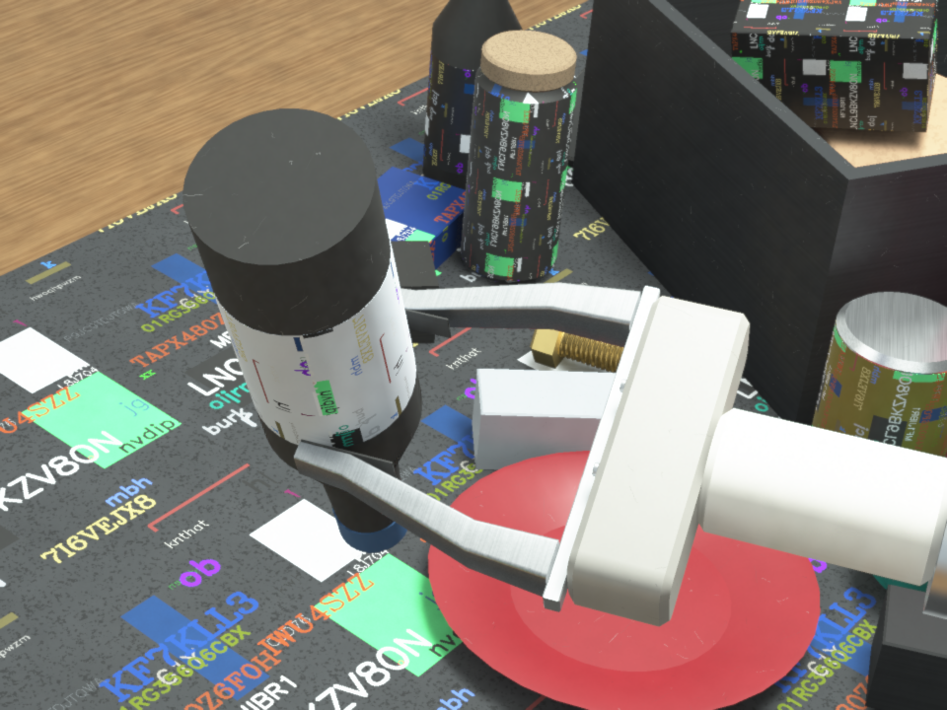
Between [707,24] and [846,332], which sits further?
[707,24]

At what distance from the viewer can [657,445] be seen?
63.0 centimetres

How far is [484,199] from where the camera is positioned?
1166 mm

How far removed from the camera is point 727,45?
4.218ft

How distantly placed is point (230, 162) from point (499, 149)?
570 mm

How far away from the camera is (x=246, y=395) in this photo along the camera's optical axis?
3.548 feet

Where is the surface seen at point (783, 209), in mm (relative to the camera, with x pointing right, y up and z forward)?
(176, 82, 1060)

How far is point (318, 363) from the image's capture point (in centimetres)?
60.9

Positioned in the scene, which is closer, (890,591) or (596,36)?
(890,591)

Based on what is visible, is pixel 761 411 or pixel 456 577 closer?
pixel 456 577

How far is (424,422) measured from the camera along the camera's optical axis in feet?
3.522

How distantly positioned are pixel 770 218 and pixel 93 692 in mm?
465

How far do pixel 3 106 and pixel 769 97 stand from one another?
6.288 feet

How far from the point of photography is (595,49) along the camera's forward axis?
48.94 inches

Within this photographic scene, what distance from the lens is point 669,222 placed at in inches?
46.81

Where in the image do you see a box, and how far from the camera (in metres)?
(842, 59), 1.157 metres

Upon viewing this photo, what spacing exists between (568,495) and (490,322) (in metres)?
0.344

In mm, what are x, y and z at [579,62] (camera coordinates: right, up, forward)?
(83, 230, 1469)

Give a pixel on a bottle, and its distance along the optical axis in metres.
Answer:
[309, 293], 0.575 metres
